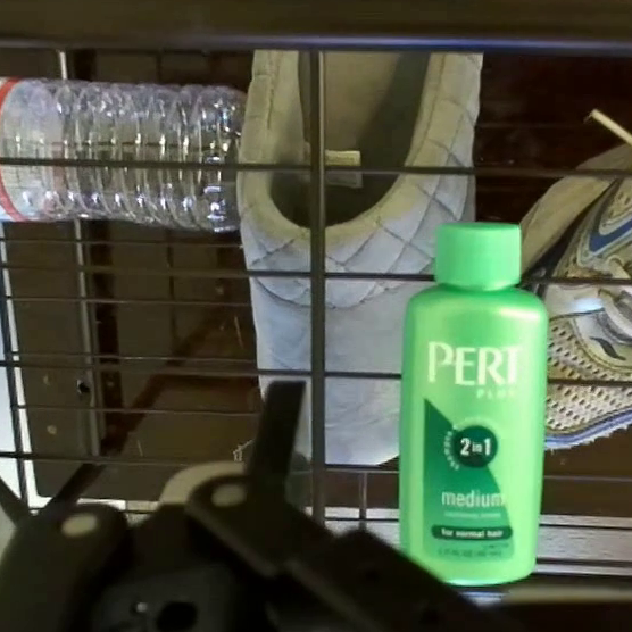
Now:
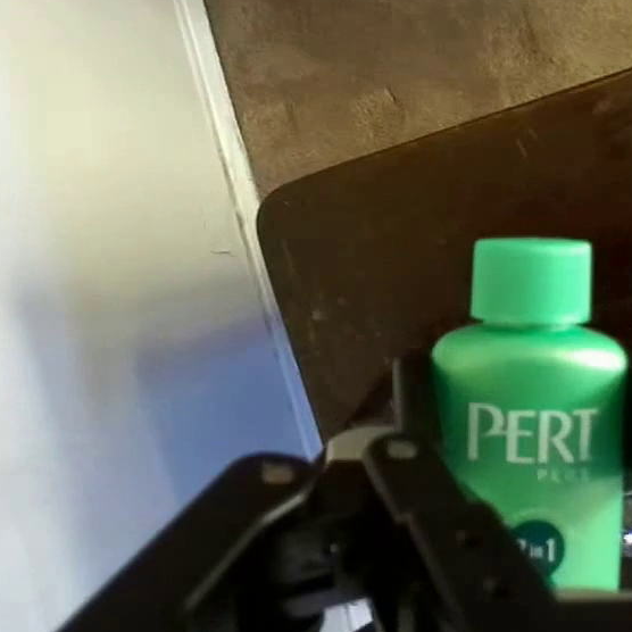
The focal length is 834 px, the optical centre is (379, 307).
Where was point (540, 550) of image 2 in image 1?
moved
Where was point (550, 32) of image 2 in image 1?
out of view
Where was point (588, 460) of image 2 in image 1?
moved
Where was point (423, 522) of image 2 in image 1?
on the gripper
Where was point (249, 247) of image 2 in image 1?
out of view
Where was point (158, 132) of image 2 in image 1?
out of view
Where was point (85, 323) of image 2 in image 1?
out of view
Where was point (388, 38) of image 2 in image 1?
out of view
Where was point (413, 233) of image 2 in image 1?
out of view
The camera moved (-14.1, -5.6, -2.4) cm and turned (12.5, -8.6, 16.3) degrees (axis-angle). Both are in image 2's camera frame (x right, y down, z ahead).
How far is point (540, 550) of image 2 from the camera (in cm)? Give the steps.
Same point in image 1: it moved, so can't triangulate
Depth ≈ 15.4 cm
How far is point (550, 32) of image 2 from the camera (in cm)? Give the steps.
Same point in image 1: out of view, so can't triangulate
Depth ≈ 129.1 cm
